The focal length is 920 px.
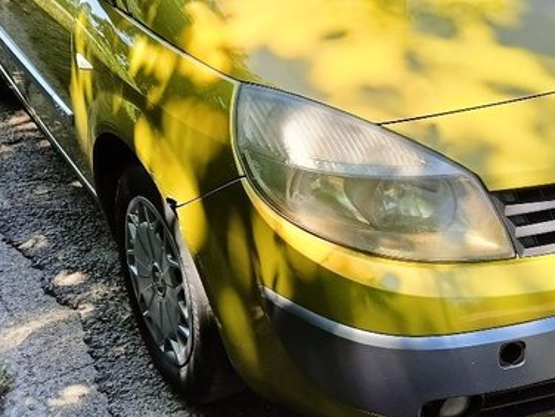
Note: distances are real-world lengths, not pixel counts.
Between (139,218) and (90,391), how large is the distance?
55 centimetres

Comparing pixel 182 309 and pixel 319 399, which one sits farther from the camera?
pixel 182 309

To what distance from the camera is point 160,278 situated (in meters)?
2.54

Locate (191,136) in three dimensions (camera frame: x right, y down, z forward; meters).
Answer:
(-0.20, -0.17, 2.11)

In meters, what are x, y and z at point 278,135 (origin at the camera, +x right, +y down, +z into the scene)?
(0.00, -0.16, 1.94)

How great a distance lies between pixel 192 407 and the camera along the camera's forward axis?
8.53 ft

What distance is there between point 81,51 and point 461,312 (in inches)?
56.7

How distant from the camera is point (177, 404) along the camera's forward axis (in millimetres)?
2635

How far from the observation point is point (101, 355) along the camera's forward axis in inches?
112

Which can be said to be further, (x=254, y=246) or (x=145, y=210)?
(x=145, y=210)

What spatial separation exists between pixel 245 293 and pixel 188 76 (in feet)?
1.73

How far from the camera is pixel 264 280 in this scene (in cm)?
197

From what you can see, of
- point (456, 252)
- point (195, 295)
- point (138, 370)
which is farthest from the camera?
point (138, 370)

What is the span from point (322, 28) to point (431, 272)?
0.62 meters

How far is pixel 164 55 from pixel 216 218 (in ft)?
1.48

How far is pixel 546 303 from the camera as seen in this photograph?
1.83 metres

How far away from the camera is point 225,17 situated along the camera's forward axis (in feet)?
7.05

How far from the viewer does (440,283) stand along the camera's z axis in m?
1.83

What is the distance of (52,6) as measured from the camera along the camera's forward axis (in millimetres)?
2933

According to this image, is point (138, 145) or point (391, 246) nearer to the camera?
point (391, 246)

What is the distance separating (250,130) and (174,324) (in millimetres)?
746

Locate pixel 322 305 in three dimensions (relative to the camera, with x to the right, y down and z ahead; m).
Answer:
(0.09, 0.19, 1.88)

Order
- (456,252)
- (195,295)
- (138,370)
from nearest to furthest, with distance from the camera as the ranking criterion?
(456,252) < (195,295) < (138,370)
